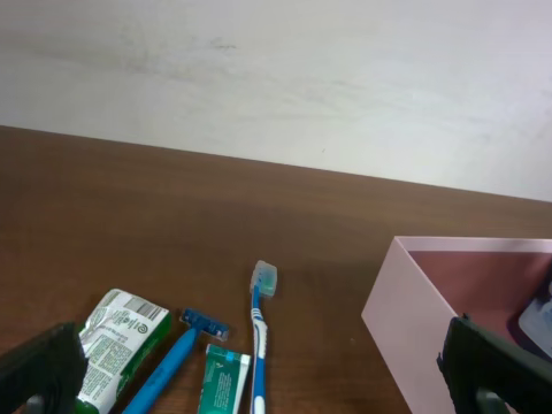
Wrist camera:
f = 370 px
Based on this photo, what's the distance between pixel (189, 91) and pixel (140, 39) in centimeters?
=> ~9.6 centimeters.
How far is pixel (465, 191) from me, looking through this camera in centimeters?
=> ~67.8 centimeters.
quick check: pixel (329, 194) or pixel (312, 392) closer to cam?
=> Pixel (312, 392).
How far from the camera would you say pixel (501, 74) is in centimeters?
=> ~57.7 centimeters.
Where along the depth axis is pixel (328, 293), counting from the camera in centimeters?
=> ~37.3 centimeters.
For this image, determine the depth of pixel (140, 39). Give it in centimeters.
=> ~52.9 centimeters.
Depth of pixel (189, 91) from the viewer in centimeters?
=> ~56.9 centimeters.
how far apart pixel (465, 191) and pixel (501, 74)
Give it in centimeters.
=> ~20.3 centimeters.
